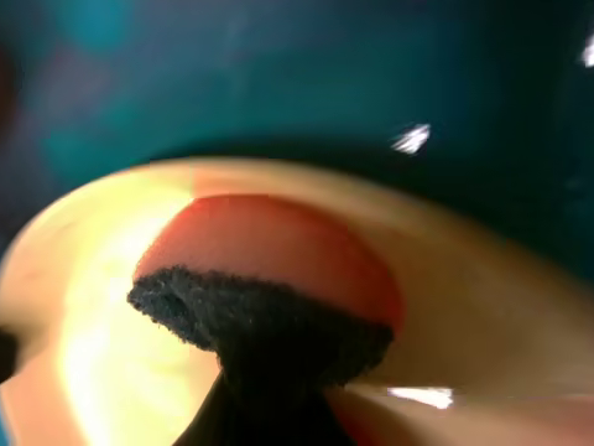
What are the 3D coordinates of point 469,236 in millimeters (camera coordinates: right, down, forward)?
(32, 2, 77)

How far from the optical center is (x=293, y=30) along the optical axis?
0.255ft

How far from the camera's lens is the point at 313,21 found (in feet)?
0.249

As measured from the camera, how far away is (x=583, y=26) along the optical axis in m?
0.065

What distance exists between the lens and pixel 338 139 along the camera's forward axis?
82mm

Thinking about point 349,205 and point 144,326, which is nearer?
point 349,205

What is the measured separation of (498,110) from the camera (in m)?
0.072

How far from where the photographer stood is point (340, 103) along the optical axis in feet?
0.261

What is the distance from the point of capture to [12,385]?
0.413ft

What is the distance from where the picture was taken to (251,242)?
0.229ft

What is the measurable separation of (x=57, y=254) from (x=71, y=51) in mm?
55

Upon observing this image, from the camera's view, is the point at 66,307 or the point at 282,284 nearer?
the point at 282,284

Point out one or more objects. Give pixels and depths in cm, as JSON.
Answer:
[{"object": "black cloth", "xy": [258, 325], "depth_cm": 6.6}]

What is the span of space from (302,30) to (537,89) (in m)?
0.042

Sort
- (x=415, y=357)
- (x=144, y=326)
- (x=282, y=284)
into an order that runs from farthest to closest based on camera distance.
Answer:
1. (x=144, y=326)
2. (x=415, y=357)
3. (x=282, y=284)

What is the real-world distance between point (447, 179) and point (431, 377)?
43 millimetres

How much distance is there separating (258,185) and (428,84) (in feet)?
0.128

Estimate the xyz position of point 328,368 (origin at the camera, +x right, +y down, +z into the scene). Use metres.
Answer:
(0.005, 0.025, 0.070)
